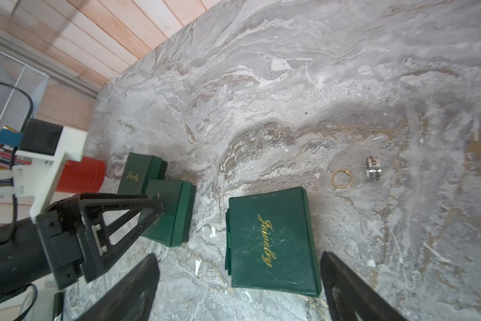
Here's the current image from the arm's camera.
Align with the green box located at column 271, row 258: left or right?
Confirmed: right.

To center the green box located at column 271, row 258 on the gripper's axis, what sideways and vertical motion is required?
Move 27 millimetres right and 69 millimetres down.

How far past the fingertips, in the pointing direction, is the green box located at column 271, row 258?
54 millimetres ahead.

